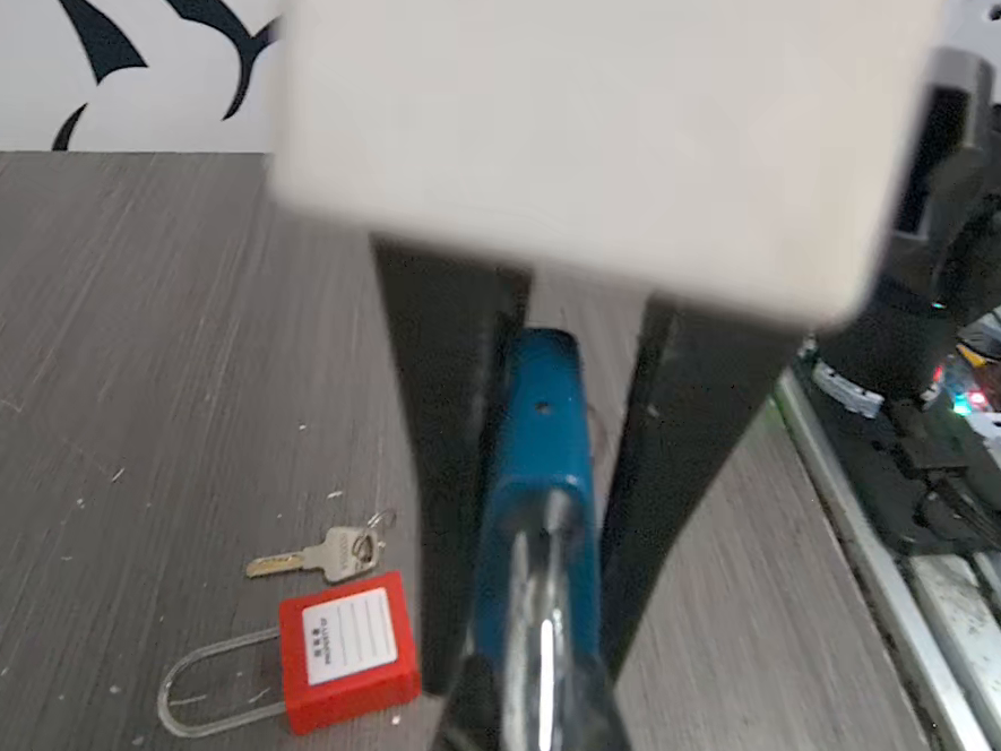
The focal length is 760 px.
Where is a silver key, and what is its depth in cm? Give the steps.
Pixel: (320, 554)
Opposite edges: (256, 578), (383, 540)
Apparent span = √((383 - 256)² + (578 - 540)²) = 133 px
Actual span ≈ 5.2 cm
Depth = focal length × actual span / apparent span = 760 × 5.2 / 133 = 29.7 cm
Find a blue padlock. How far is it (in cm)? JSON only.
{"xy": [541, 469], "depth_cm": 9.4}
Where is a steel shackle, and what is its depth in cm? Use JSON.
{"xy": [532, 682], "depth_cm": 7.7}
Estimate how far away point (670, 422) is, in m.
0.10
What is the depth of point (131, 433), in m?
0.36
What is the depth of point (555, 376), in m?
0.11
